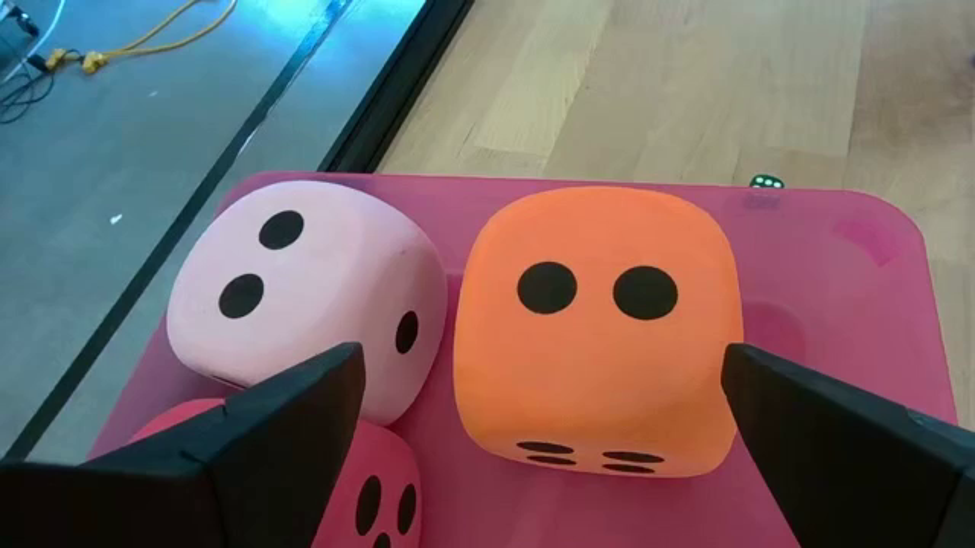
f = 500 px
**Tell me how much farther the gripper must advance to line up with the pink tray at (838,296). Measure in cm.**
8.4

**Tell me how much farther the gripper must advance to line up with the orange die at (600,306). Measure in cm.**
3.0

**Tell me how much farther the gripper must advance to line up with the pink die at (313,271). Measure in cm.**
6.0

